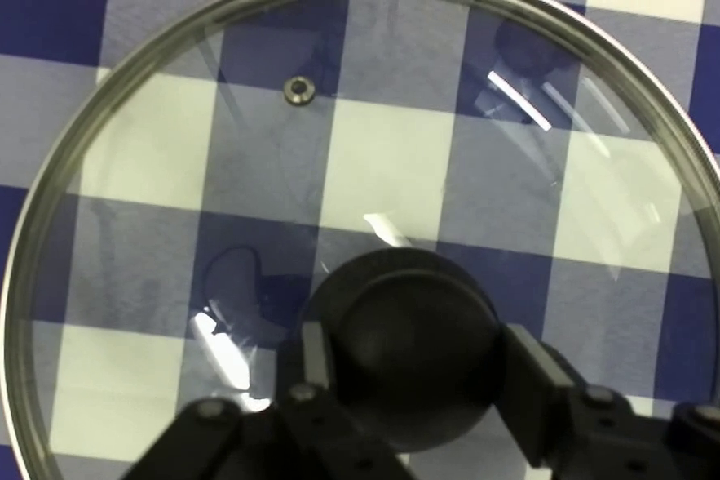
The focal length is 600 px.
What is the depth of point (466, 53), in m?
0.20
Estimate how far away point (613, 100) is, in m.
0.20
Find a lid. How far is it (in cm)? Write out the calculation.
Pixel: (318, 131)
Endpoints: (4, 296), (715, 164)
Apparent size = √((715 − 4)² + (296 − 164)²) = 723 px
Real size ≈ 23.8 cm
Distance from the camera = focal length × real size ÷ apparent size = 600 × 23.8 ÷ 723 = 19.8 cm
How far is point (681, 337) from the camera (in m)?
0.21
